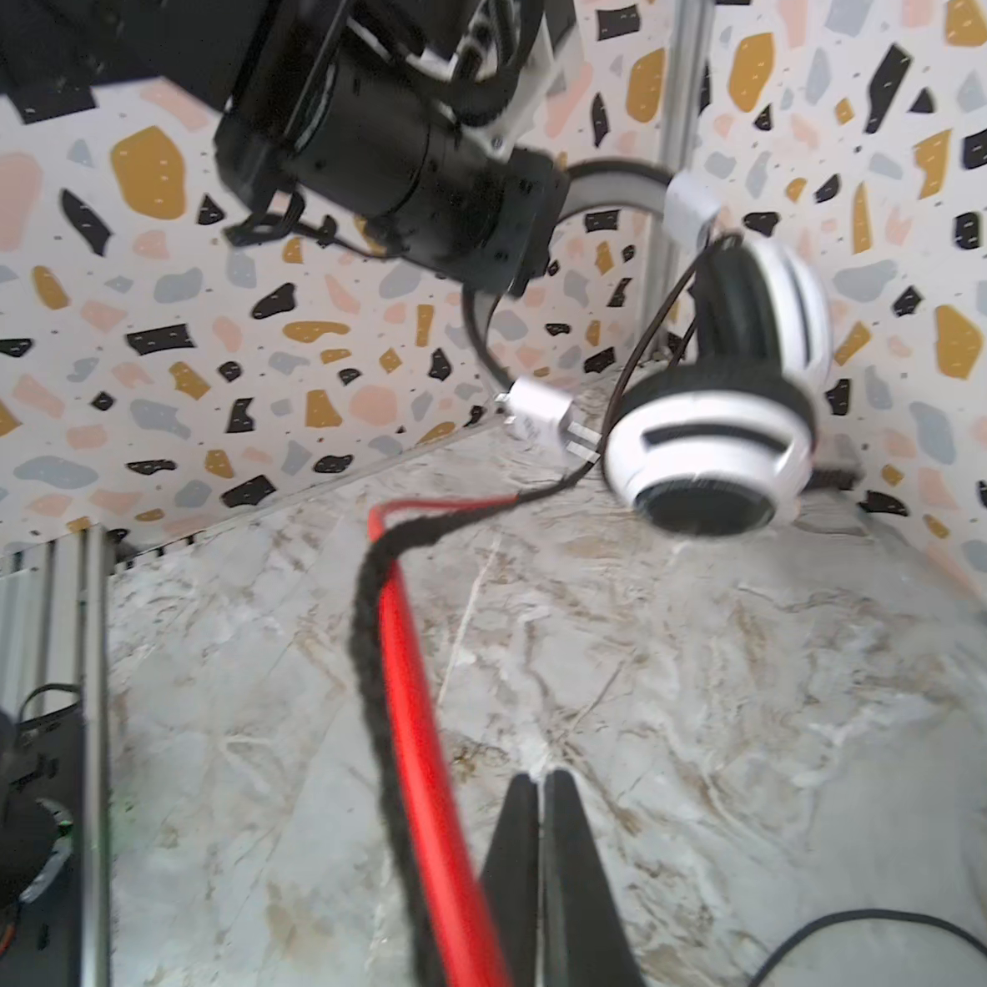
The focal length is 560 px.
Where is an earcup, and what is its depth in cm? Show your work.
Pixel: (734, 310)
Opposite edges: (695, 308), (772, 301)
Size in pixels = sqrt((772 - 695)**2 + (308 - 301)**2) = 77 px
Actual size ~ 3.9 cm
Distance = focal length * actual size / size in pixels = 560 * 3.9 / 77 = 28.4 cm
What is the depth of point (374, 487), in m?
0.636
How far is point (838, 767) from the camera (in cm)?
42.8
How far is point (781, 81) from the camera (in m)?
0.545
